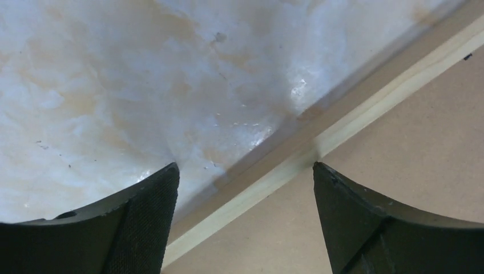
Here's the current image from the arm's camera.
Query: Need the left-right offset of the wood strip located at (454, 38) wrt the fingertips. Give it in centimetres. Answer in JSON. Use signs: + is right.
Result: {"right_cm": 10.1}
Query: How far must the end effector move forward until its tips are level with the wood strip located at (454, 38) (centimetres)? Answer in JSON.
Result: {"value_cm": 3.1}
